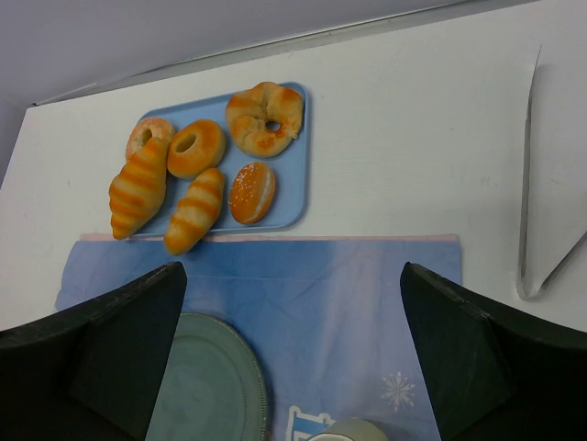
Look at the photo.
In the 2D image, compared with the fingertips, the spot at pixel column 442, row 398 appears lower.
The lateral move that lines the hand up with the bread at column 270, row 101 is 3.0 centimetres left.
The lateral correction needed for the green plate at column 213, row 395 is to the left.
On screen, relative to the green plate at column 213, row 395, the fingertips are higher.
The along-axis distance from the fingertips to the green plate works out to 3.6 centimetres.
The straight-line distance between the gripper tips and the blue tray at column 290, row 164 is 34.7 centimetres.
